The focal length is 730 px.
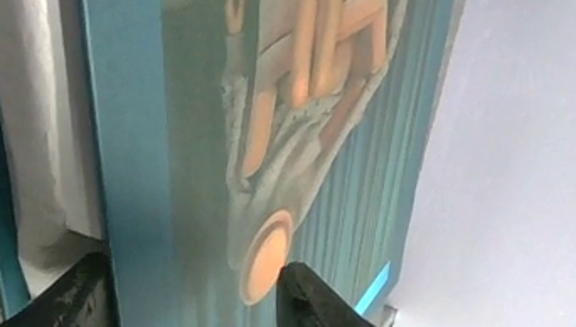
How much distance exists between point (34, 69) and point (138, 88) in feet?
0.056

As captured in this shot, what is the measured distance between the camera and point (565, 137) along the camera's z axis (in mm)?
489

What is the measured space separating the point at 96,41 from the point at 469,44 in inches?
16.51

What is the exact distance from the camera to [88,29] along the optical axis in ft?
0.323

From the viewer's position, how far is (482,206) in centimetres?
52.6

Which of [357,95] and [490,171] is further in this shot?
[490,171]

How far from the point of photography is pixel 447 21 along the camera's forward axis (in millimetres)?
251

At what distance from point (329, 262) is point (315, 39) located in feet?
0.267

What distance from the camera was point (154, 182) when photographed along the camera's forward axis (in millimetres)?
123

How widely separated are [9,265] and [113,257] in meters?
0.037

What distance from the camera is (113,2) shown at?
0.332 ft

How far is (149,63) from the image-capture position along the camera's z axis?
0.113 metres

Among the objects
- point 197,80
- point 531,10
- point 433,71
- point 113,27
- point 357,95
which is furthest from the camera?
point 531,10

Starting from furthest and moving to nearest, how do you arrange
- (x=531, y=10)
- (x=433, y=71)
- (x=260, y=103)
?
1. (x=531, y=10)
2. (x=433, y=71)
3. (x=260, y=103)

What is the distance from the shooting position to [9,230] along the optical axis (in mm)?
141

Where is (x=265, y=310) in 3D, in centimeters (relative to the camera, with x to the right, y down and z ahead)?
(-0.6, 3.8, 18.9)

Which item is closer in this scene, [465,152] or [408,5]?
[408,5]

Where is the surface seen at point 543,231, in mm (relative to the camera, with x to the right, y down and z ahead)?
(171, 47, 515)

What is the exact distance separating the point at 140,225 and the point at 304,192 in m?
0.067

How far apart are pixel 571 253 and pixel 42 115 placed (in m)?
0.470

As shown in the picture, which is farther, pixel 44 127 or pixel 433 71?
pixel 433 71

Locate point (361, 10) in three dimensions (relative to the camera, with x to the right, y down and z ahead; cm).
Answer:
(1.7, -3.7, 18.0)

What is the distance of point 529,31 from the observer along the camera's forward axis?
0.477 metres
